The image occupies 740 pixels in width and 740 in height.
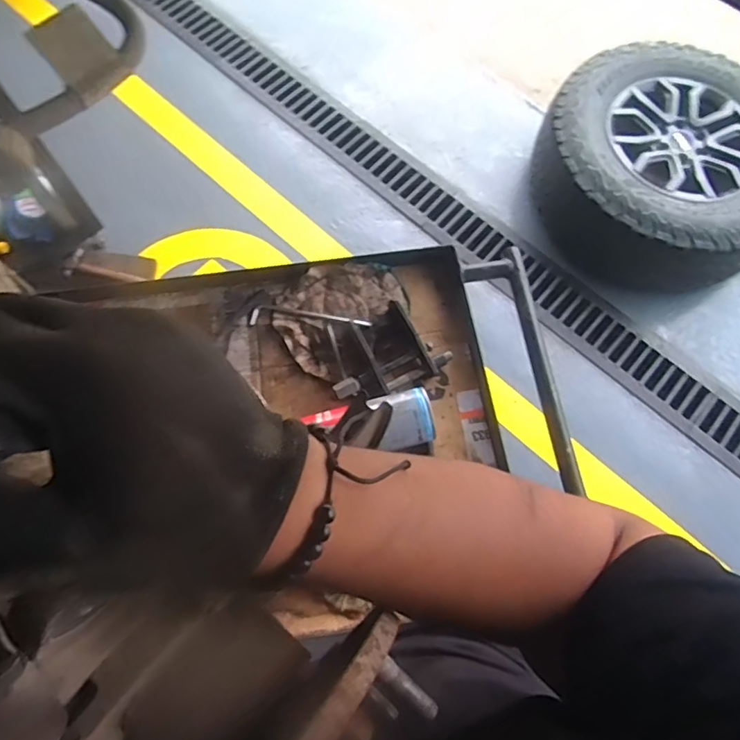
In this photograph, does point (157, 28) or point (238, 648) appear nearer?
point (238, 648)

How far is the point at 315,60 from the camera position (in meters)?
2.014

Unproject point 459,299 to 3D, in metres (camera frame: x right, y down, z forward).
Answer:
(0.120, -0.094, 0.720)

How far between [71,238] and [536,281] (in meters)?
1.396

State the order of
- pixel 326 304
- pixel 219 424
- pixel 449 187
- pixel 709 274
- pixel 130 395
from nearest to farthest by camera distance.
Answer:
pixel 130 395 → pixel 219 424 → pixel 326 304 → pixel 709 274 → pixel 449 187

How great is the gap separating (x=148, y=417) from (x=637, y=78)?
1.932 meters

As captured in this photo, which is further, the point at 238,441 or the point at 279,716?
the point at 279,716

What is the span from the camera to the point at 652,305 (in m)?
1.657

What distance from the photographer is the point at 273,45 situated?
6.785ft

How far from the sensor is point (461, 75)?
6.422ft

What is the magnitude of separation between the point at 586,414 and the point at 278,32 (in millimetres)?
1791

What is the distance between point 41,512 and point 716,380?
5.705ft

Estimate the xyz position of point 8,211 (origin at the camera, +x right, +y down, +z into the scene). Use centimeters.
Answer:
(-105.6, -46.6, 162.1)

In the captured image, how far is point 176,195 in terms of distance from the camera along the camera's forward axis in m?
1.762

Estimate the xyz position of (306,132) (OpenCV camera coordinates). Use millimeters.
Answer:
(-217, -829, 1881)

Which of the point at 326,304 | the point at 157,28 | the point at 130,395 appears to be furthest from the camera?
the point at 157,28

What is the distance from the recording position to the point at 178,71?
198.1cm

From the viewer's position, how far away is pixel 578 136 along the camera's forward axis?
1.496 meters

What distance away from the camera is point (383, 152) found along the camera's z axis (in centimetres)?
183.0

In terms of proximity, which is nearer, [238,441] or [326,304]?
[238,441]

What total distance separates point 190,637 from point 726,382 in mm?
1687

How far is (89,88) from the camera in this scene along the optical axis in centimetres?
24.3

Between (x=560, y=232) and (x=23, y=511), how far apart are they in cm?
174.3
